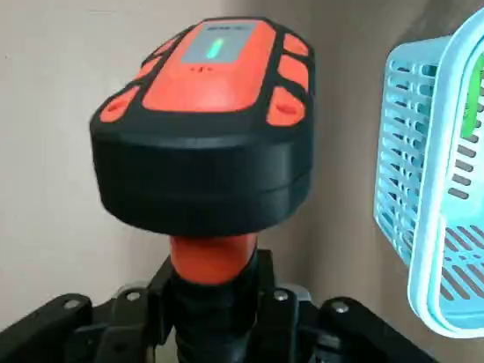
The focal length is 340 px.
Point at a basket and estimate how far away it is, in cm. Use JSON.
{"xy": [458, 213], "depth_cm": 50.3}
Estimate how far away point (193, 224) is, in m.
0.084
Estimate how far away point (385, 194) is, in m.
0.445
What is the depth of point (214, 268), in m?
0.109
